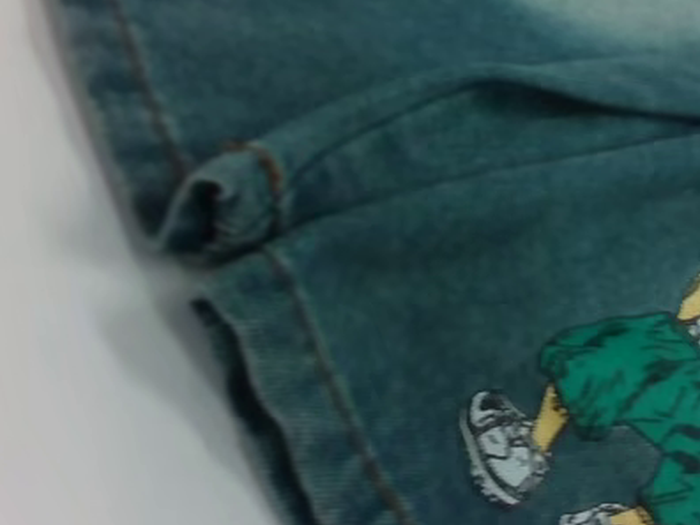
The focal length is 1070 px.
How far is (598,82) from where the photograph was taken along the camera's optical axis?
0.954 ft

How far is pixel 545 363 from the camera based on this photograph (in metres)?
0.247

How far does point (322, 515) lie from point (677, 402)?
9.6 cm

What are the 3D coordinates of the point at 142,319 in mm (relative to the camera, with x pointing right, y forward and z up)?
(-42, 223, -12)

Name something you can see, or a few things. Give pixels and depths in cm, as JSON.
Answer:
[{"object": "hem", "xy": [324, 437], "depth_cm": 21.6}]

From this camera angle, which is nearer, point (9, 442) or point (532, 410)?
point (9, 442)

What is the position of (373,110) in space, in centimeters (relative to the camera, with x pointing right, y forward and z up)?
(0.6, 25.5, 3.6)

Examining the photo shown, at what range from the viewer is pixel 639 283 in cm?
27.2

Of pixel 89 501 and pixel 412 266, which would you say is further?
pixel 412 266

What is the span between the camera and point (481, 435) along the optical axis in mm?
232

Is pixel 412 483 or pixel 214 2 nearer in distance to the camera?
pixel 412 483

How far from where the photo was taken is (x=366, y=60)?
0.920ft

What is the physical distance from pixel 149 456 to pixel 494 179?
0.099 meters

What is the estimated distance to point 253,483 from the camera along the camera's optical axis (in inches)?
8.42

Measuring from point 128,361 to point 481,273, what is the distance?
0.273ft

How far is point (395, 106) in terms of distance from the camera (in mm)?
260

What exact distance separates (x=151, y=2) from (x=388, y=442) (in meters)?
0.122

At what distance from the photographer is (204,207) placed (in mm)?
225
